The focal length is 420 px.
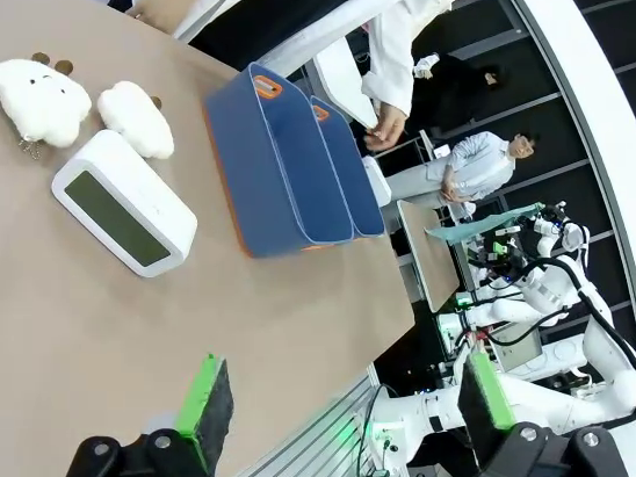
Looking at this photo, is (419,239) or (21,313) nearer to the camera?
(21,313)

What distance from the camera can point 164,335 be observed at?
1.301 feet

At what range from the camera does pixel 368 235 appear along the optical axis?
815 millimetres

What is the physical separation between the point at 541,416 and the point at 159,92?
100.4cm

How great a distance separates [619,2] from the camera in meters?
3.20

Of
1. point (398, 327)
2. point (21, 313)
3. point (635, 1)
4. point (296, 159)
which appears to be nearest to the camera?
point (21, 313)

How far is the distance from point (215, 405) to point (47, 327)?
243mm

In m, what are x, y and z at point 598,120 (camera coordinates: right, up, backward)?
(2.859, 1.272, -3.530)

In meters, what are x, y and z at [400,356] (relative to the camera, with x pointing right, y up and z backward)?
(0.458, -0.655, -2.222)

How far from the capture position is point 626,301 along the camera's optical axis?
11.899 feet

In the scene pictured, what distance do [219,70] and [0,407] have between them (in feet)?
2.11

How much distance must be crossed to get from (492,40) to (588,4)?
1299 mm

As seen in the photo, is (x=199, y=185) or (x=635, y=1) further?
(x=635, y=1)

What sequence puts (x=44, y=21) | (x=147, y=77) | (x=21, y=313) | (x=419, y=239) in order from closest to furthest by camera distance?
(x=21, y=313), (x=44, y=21), (x=147, y=77), (x=419, y=239)

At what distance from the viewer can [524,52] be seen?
4.17 meters

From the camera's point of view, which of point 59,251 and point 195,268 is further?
point 195,268

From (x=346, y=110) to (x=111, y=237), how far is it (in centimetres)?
113.2

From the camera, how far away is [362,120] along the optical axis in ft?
4.96

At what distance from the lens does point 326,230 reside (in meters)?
0.73

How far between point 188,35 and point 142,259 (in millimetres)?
483

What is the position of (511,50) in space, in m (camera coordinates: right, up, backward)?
(2.244, 2.261, -4.258)

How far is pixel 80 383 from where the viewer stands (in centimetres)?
28.8

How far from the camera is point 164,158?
0.45m
